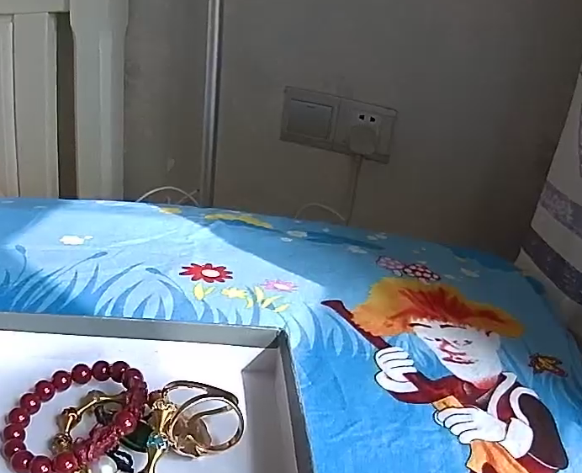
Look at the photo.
Operator: Along the viewing direction, how far away is point (280, 432) in m?
Robot: 0.252
Operator: How far off is point (148, 337) from whoever took this picture in m?
Robot: 0.285
Operator: depth from camera for point (153, 159)
(Unit: m)
Robot: 0.872
Operator: Relative to point (373, 453), how far back does point (197, 52) sit in m?
Robot: 0.536
Operator: What is the true 3D distance from point (280, 432) to point (433, 126) in m?
Robot: 0.647
Operator: depth check: point (433, 126) beyond point (230, 364)? (Y/N)
Robot: Y
Operator: Compute the norm of the vector from point (148, 337) to point (197, 52). (Unit: m)
Robot: 0.628
Operator: How far off is point (373, 453) from point (230, 364) in m?
Robot: 0.096
